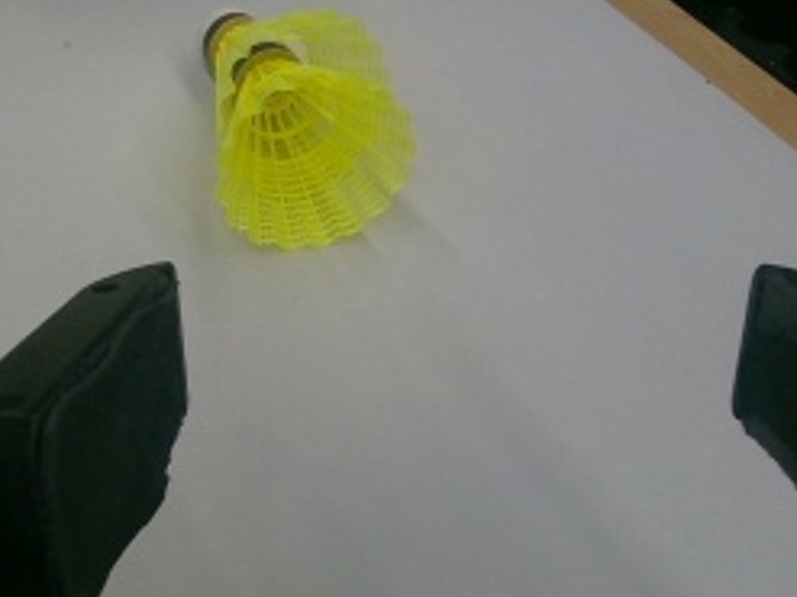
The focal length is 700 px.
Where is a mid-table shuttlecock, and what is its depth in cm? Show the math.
Location: (314, 124)
Edges: (302, 11), (323, 245)
Size in the image = √((323 - 302)² + (245 - 11)²) = 235 px
Actual size ≈ 7.8 cm
Depth = focal length · actual size / size in the image = 700 · 7.8 / 235 = 23.2 cm
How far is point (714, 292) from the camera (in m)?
0.277
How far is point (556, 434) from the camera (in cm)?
21.7
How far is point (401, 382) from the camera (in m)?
0.215
